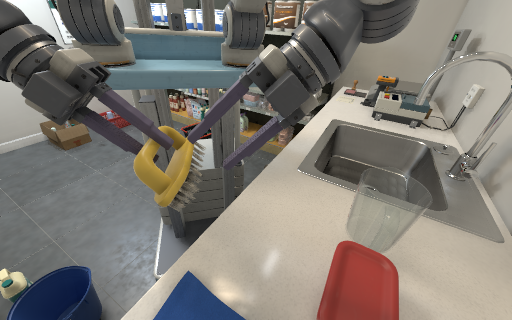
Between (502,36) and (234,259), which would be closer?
(234,259)

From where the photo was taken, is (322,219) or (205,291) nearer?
(205,291)

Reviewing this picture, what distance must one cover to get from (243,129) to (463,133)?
6.692 ft

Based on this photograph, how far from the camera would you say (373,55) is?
75.89 inches

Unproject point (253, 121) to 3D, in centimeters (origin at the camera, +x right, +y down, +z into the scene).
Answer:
(-3.6, -54.9, 291.5)

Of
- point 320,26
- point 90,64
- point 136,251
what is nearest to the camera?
point 320,26

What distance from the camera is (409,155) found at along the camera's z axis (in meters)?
0.92

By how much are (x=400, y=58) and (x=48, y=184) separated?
11.080ft

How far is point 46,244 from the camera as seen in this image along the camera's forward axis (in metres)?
1.37

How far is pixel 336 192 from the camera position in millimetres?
585

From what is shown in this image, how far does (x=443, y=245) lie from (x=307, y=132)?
58.1 cm

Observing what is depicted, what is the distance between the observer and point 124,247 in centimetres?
138.1

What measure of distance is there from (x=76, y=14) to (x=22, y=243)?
1.73 meters

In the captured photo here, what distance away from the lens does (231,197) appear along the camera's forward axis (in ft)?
3.75

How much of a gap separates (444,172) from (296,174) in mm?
513

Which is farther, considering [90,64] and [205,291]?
[205,291]

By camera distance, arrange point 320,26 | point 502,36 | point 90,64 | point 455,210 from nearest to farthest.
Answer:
point 320,26 < point 90,64 < point 455,210 < point 502,36

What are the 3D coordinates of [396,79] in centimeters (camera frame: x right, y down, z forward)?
(78.1, -44.7, 113.5)

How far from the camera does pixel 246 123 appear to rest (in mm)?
2620

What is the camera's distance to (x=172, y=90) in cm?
346.1

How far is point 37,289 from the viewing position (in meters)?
0.95

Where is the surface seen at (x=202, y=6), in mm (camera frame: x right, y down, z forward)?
(-171, -492, 655)

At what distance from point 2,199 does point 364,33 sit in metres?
2.68
